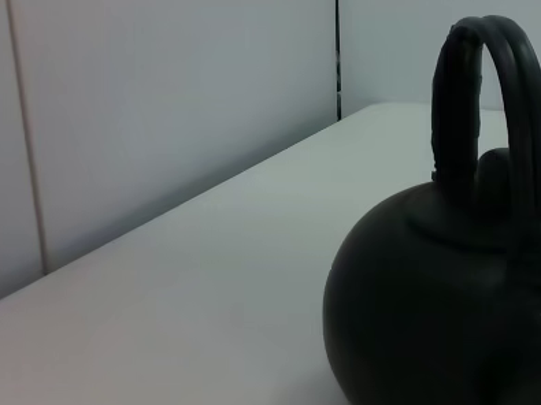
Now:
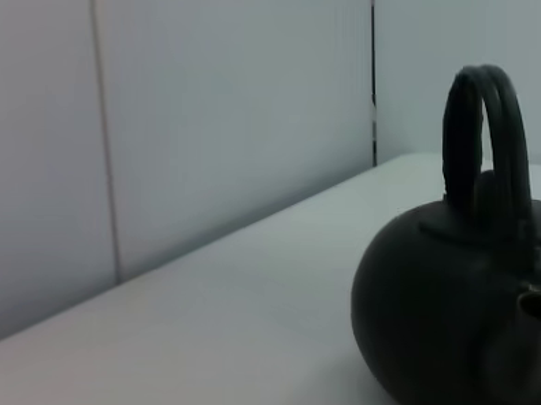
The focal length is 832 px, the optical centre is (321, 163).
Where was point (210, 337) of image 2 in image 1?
[151, 345]
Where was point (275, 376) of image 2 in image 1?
[231, 400]
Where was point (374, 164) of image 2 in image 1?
[339, 117]
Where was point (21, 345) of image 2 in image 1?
out of view
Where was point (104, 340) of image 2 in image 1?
[23, 352]
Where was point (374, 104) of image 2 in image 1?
[338, 51]
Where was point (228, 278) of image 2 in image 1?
[174, 264]
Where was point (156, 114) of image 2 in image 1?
[84, 71]
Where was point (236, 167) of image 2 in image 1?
[183, 129]
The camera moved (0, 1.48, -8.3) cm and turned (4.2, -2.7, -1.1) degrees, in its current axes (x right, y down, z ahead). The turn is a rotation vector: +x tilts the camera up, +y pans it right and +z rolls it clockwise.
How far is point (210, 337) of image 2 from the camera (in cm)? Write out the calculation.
In image 1: (151, 345)
Lens distortion: small
Without the rotation = (151, 345) rotated by (-4.2, 2.7, 1.1) degrees = (185, 405)
Parallax in y = 405 - 337 = 68 px
Pixels from centre = 405 - 163 = 242 px
Depth = (focal length · move down - pixels from centre · move ahead) / parallax = (832 · 1.48 - 242 · (-8.3)) / 68 = (1231.36 - (-2008.6)) / 68 = 3239.96 / 68 = 47.6 cm
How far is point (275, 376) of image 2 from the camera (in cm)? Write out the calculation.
In image 1: (231, 400)
Lens distortion: small
Without the rotation = (231, 400) rotated by (-4.2, 2.7, 1.1) degrees = (264, 465)
Parallax in y = 465 - 376 = 89 px
Pixels from centre = 465 - 163 = 302 px
Depth = (focal length · move down - pixels from centre · move ahead) / parallax = (832 · 1.48 - 302 · (-8.3)) / 89 = (1231.36 - (-2506.6)) / 89 = 3737.96 / 89 = 42.0 cm
